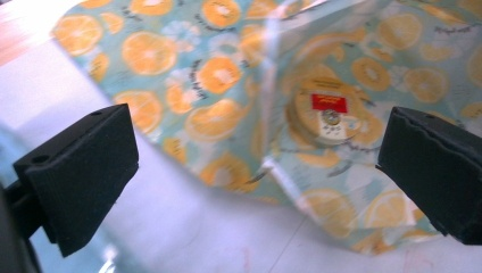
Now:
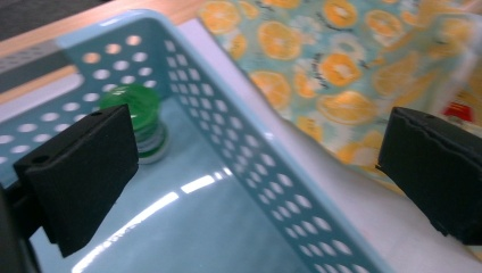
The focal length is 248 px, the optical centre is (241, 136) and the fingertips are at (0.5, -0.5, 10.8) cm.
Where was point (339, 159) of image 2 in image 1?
[203, 182]
